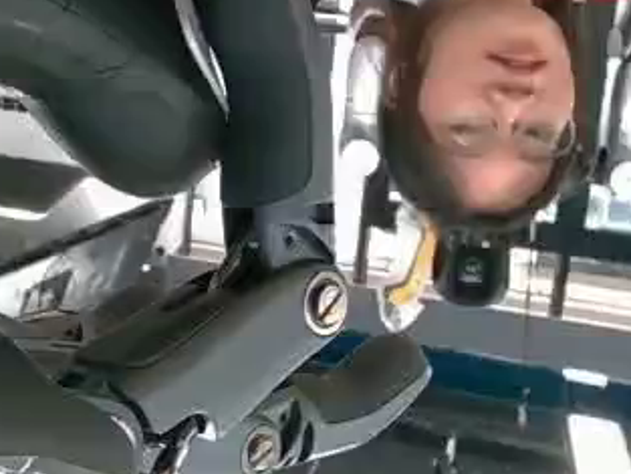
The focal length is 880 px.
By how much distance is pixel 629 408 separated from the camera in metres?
4.005

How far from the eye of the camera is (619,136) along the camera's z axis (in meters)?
1.839

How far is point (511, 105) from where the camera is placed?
821 mm

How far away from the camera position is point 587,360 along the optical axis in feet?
13.369

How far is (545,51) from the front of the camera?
0.819 m

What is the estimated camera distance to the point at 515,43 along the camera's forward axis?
81.5 cm

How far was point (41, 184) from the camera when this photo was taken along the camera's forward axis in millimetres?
4343

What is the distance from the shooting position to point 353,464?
12.451 ft

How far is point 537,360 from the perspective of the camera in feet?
13.293
